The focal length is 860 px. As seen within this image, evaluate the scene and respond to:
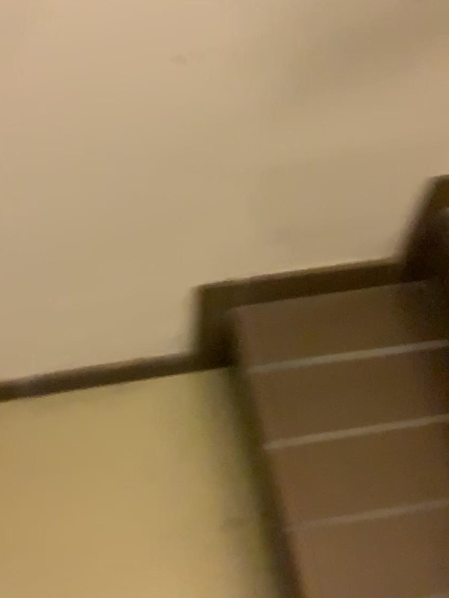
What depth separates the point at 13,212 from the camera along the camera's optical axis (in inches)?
37.3

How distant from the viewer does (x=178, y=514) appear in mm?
1247

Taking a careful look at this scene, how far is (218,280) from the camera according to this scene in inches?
45.7

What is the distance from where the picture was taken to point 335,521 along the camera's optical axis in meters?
1.07

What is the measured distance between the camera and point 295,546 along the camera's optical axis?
1060 millimetres

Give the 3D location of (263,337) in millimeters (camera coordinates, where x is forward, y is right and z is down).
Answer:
(1199, 53, 52)

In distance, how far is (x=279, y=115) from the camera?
90cm

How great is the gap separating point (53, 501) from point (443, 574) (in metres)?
0.54

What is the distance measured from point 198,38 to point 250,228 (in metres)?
0.33

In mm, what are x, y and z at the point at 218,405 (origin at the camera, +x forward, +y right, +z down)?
(1338, -9, 163)

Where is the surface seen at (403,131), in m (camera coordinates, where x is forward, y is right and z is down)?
(0.97, 0.20, -0.19)

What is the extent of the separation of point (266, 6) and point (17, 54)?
9.0 inches

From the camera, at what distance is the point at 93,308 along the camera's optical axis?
1.16 m

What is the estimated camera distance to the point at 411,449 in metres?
1.12

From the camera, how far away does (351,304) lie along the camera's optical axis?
1220 millimetres

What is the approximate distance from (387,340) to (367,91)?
1.37 feet
